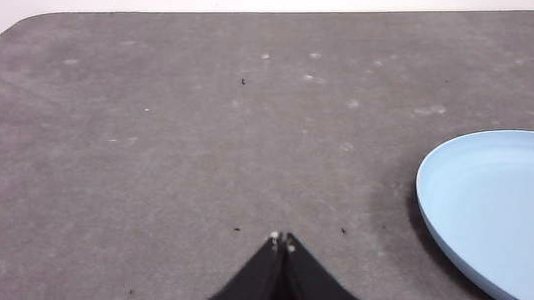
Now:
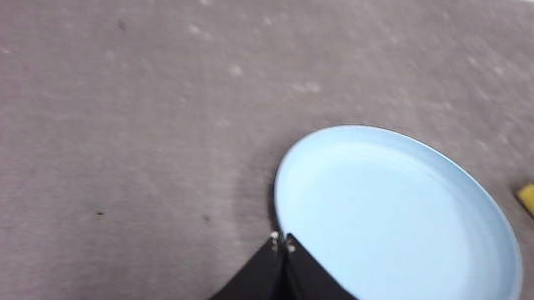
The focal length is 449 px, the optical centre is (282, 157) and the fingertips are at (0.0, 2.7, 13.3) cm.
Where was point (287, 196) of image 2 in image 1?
[431, 203]
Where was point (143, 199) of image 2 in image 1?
[277, 215]
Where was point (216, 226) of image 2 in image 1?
[355, 238]
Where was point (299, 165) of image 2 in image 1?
[438, 173]
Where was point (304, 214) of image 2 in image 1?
[454, 223]
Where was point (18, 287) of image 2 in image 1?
[164, 295]
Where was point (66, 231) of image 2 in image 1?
[207, 245]
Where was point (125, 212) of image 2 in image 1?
[260, 227]
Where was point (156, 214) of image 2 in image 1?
[291, 228]
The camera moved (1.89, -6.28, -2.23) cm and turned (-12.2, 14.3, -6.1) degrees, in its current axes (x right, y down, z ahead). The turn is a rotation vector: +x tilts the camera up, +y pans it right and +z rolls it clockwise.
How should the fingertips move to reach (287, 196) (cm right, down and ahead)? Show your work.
Match in image 1: (431, 203)
Lens distortion: small
Without the rotation = (431, 203) rotated by (12.2, -14.3, 6.1) degrees = (313, 116)
Disparity in y = 116 - 196 = -80 px
Pixels from centre = 116 - 157 = -41 px
Depth = (focal length * move down - pixels from centre * move ahead) / disparity = (449 * (-6.28) - (-41) * (-2.23)) / (-80) = (-2819.72 - 91.43) / (-80) = -2911.15 / (-80) = 36.4 cm
Right of the camera = (x - centre x) * depth / focal length = (287 - 282) * 36.4 / 449 = 0.4 cm
Down from the camera = (y - centre y) * depth / focal length = (196 - 157) * 36.4 / 449 = 3.2 cm
Offset = (right, down, depth) - fingertips = (0.4, 3.2, 36.4) - (0.0, 2.7, 13.3) = (0.4, 0.5, 23.1) cm
Between the fingers? no
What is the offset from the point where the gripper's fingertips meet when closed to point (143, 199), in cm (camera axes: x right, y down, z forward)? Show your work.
Match in image 1: (277, 215)
Lens distortion: small
Without the rotation = (277, 215) rotated by (12.2, -14.3, 6.1) degrees = (161, 112)
Disparity in y = 112 - 199 = -87 px
Pixels from centre = 112 - 157 = -45 px
Depth = (focal length * move down - pixels from centre * move ahead) / disparity = (449 * (-6.28) - (-45) * (-2.23)) / (-87) = (-2819.72 - 100.35) / (-87) = -2920.07 / (-87) = 33.6 cm
Right of the camera = (x - centre x) * depth / focal length = (143 - 282) * 33.6 / 449 = -10.4 cm
Down from the camera = (y - centre y) * depth / focal length = (199 - 157) * 33.6 / 449 = 3.1 cm
Offset = (right, down, depth) - fingertips = (-10.4, 3.1, 33.6) - (0.0, 2.7, 13.3) = (-10.4, 0.4, 20.3) cm
Between the fingers? no
